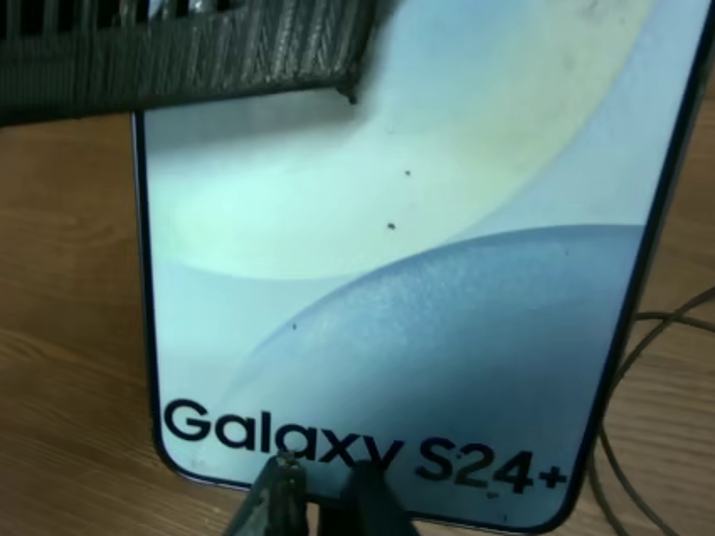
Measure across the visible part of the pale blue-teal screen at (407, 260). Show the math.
Actual size ≈ 7.1 cm
Edges: (143, 260), (650, 260)
Size in pixels = 650 − 143 = 507 px
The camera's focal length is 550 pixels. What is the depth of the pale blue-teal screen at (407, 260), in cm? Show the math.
Depth = focal length × actual size / size in pixels = 550 × 7.1 / 507 = 7.7 cm
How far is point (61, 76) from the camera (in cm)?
6.2
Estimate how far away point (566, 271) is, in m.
0.074
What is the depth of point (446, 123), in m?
0.070
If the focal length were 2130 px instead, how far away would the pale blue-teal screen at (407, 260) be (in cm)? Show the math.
Depth = focal length × actual size / size in pixels = 2130 × 7.1 / 507 = 29.8 cm
